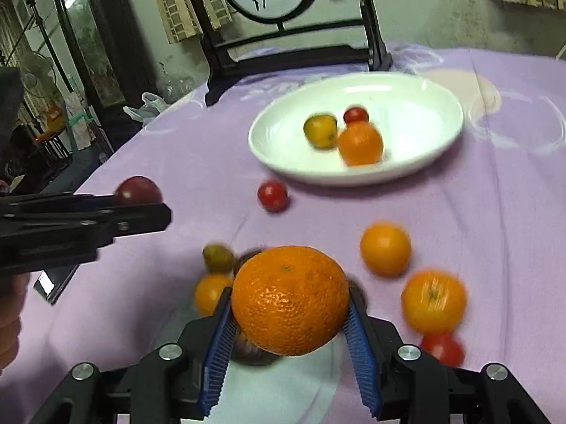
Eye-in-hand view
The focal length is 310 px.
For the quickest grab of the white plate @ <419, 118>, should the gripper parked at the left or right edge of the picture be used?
right

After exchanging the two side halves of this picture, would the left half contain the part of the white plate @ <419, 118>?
yes

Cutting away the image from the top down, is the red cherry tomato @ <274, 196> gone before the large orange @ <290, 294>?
yes

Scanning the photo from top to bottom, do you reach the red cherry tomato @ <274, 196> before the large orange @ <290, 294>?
yes

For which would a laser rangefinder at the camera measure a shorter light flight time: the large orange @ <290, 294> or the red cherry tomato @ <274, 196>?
the large orange

